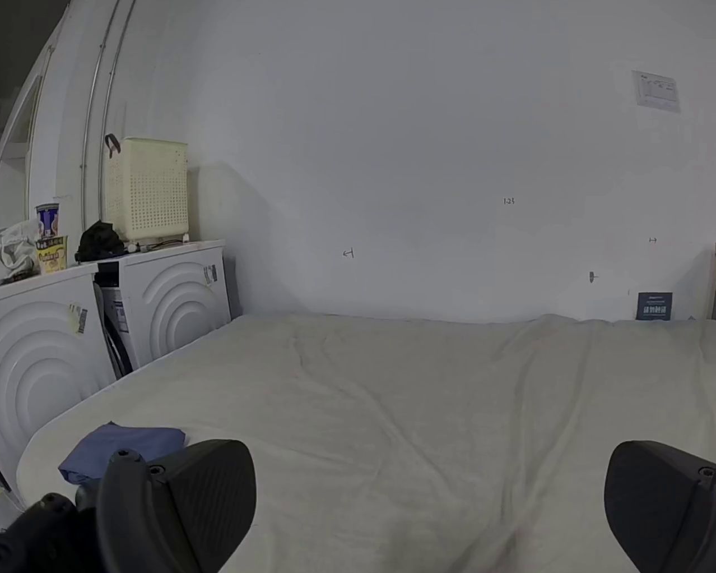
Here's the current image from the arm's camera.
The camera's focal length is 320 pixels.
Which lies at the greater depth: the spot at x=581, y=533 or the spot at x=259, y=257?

spot at x=259, y=257

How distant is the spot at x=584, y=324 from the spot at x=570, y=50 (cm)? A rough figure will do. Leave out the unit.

109

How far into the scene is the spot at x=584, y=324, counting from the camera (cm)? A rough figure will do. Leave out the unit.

93

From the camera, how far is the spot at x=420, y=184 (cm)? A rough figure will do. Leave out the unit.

116

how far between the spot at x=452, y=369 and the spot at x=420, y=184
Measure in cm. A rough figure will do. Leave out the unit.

72

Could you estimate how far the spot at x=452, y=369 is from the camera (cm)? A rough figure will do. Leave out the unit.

76

